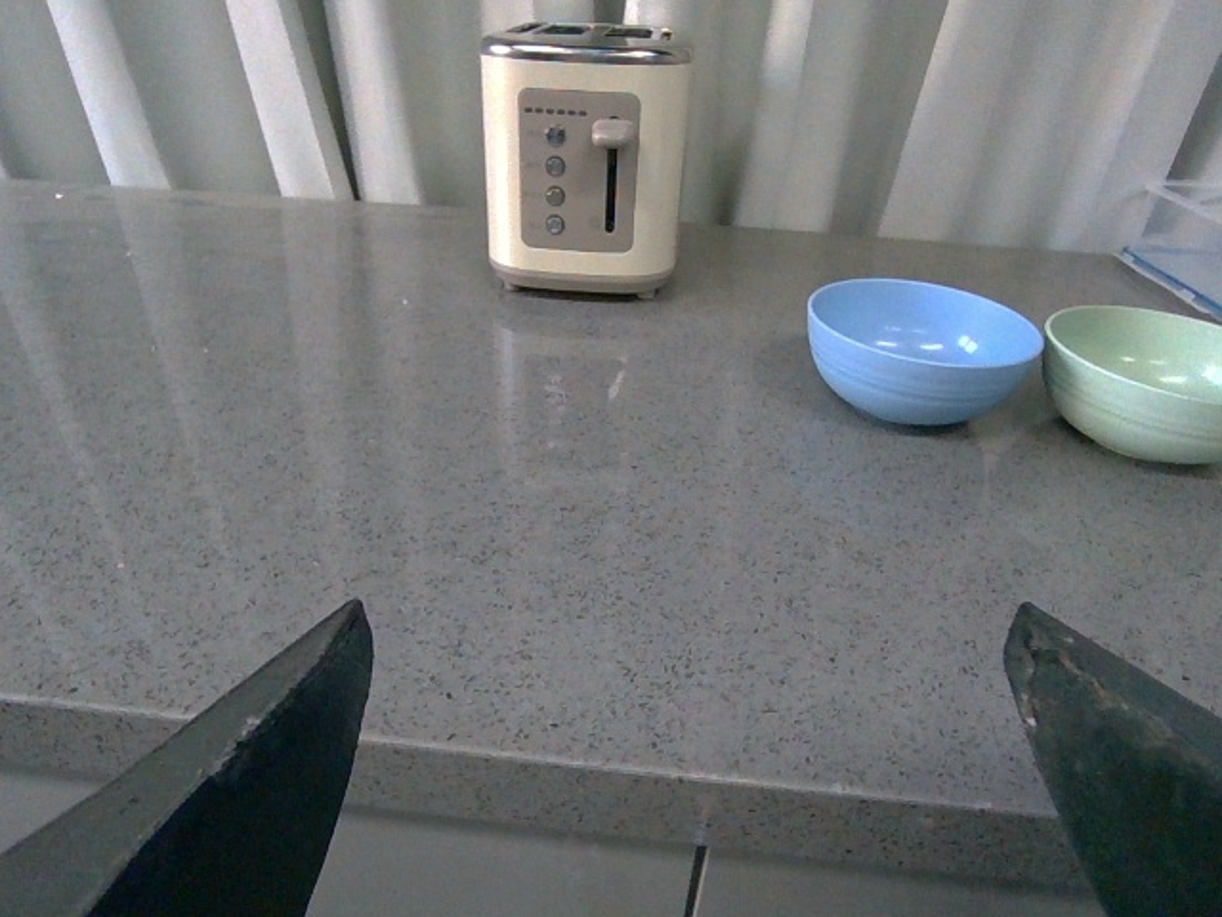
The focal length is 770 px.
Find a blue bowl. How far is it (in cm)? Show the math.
Location: (948, 377)
Edges: (811, 340), (1029, 367)
Span in pixels = √((1029 - 811)² + (367 - 340)²) = 220 px
True span ≈ 11.5 cm
Distance = focal length · true span / span in pixels = 770 · 11.5 / 220 = 40.2 cm
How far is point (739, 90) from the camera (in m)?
0.757
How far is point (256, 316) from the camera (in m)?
0.568
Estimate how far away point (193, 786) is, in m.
0.066
